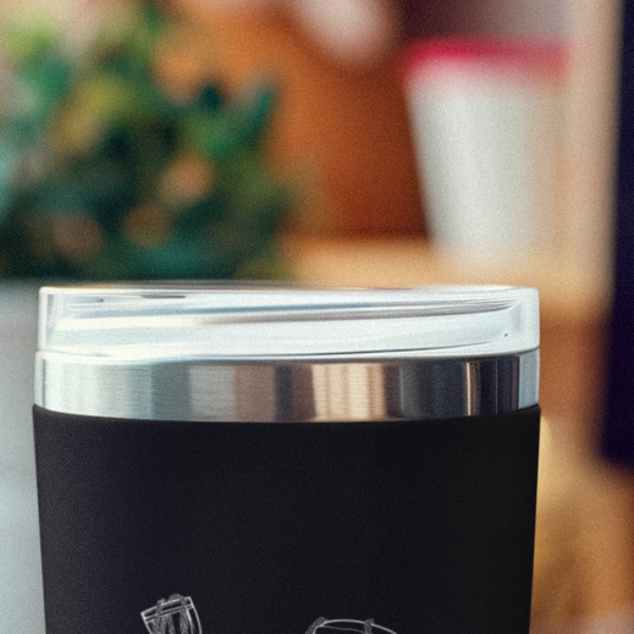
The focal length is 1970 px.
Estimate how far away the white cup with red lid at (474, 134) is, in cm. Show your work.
Edge pixels: (481, 40), (481, 256)
True size ≈ 10.3 cm
Size in pixels = 256 - 40 = 216 px
Distance from the camera = focal length × true size / size in pixels = 1970 × 10.3 / 216 = 93.9 cm
